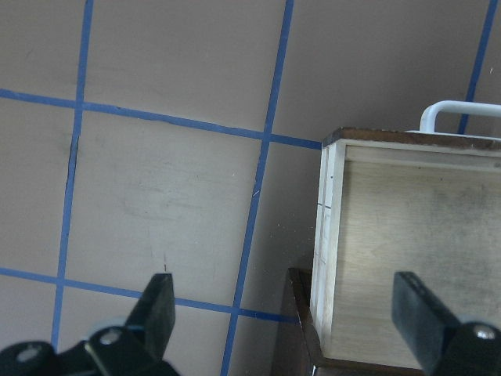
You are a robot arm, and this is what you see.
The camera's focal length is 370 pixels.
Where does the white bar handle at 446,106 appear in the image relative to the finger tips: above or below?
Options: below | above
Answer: above
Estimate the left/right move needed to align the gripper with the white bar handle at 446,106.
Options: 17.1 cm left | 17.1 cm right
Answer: 17.1 cm right
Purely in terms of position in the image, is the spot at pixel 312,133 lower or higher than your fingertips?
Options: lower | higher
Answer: higher
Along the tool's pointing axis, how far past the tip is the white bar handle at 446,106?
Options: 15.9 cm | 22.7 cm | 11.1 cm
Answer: 22.7 cm
